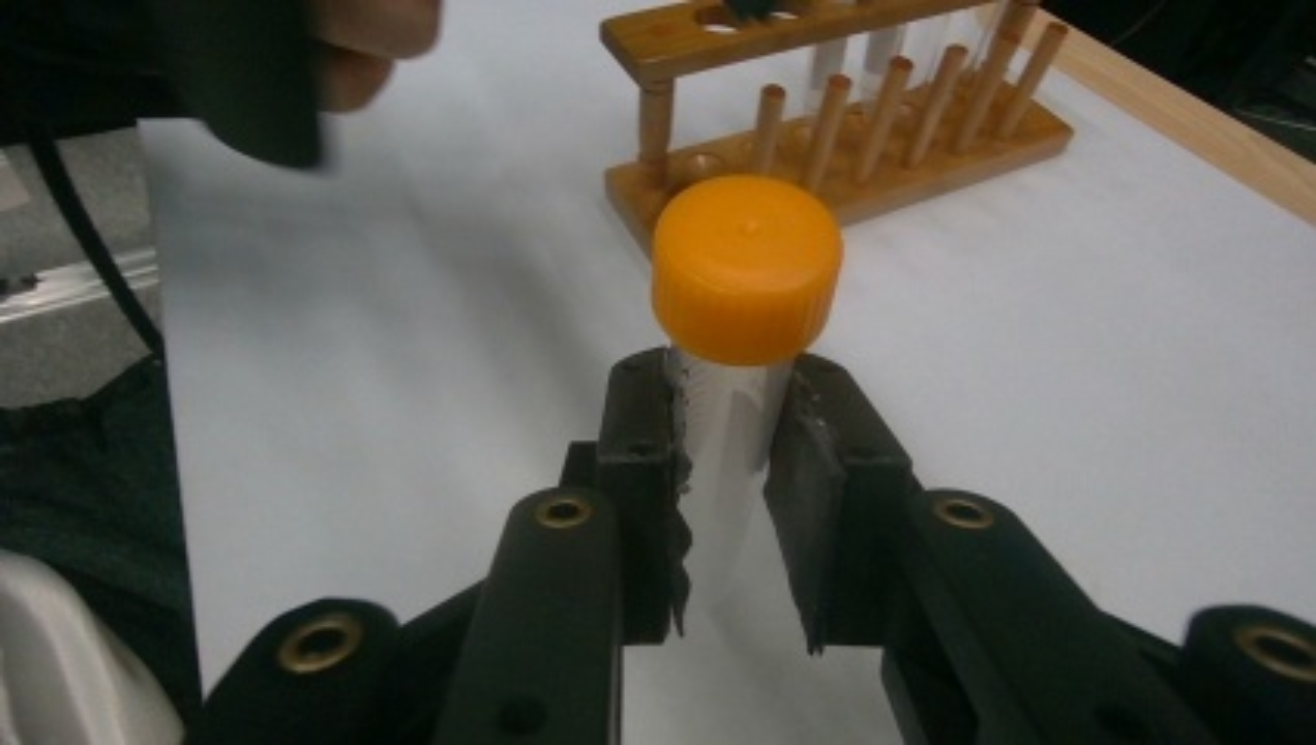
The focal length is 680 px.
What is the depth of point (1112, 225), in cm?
32.5
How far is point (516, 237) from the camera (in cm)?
30.4
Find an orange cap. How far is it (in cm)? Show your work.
Position in the image: (746, 234)
Edges: (746, 178), (746, 364)
Span in pixels = 364 - 178 = 186 px
Real span ~ 1.9 cm
Distance = focal length * real span / span in pixels = 680 * 1.9 / 186 = 6.9 cm
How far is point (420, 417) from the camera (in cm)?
24.5
